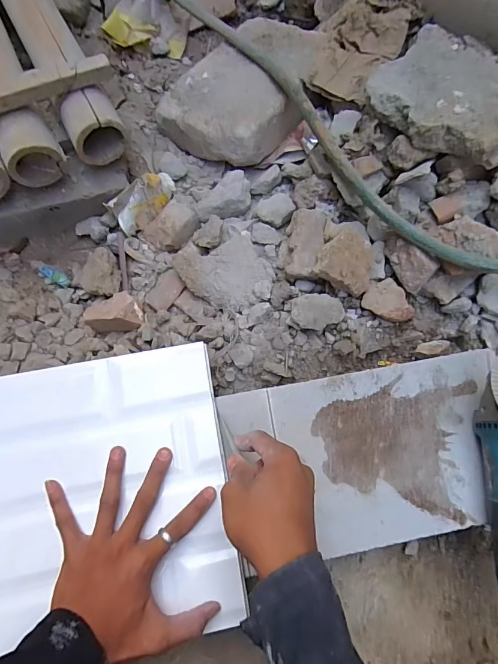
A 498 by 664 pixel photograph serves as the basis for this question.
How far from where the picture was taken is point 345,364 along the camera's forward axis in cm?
56.2

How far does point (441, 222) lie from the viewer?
20.86 inches

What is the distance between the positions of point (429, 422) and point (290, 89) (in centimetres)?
50.4

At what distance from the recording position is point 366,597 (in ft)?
1.643

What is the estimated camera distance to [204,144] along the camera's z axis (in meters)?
0.630

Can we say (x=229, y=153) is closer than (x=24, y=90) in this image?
No

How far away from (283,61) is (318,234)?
32.5 centimetres

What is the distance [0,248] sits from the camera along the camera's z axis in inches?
25.17

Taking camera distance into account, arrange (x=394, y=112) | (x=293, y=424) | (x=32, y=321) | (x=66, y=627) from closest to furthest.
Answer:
1. (x=66, y=627)
2. (x=293, y=424)
3. (x=394, y=112)
4. (x=32, y=321)

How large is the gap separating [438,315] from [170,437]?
1.320 ft

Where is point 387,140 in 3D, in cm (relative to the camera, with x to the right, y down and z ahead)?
(20.0, -27.6, 56.9)

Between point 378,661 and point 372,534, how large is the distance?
0.584 feet

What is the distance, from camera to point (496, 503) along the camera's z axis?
426 millimetres

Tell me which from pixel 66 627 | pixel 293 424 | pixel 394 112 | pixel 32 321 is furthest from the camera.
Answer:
pixel 32 321

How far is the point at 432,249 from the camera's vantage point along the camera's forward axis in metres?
0.503

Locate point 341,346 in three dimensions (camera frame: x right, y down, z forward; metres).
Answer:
(0.126, 0.020, 0.541)

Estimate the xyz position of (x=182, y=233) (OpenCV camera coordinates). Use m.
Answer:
(-0.103, -0.153, 0.611)

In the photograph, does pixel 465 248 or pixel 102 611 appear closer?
pixel 102 611

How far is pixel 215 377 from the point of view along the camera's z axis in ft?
1.767

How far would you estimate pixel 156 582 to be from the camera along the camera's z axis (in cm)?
40.1

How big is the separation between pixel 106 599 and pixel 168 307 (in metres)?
0.361

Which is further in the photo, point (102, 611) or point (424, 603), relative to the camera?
point (424, 603)

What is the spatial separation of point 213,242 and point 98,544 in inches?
16.17
